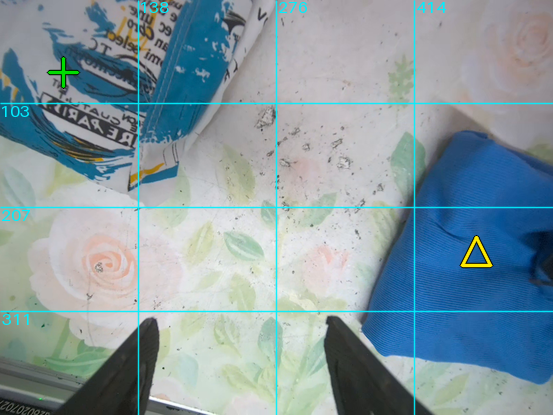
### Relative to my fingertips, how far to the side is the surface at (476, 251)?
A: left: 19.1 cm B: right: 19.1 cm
B

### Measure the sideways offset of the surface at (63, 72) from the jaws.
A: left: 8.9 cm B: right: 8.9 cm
A

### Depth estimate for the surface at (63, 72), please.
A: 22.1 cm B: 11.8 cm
B

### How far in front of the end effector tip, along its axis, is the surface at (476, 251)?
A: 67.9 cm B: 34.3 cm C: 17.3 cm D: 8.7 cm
D

